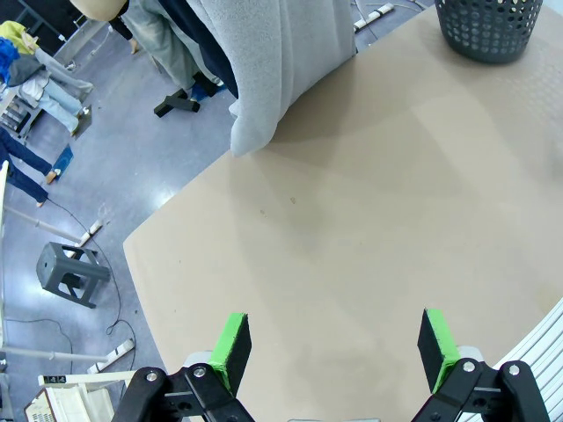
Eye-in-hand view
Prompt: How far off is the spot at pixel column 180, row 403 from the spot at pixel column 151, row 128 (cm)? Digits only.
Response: 236.4

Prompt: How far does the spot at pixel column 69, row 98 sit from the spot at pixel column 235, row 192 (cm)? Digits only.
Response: 296.0

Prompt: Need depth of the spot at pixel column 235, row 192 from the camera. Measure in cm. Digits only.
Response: 58.4

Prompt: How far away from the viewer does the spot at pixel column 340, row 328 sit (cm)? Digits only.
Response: 43.4

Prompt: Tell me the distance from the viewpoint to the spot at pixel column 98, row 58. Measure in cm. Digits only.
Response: 322.4

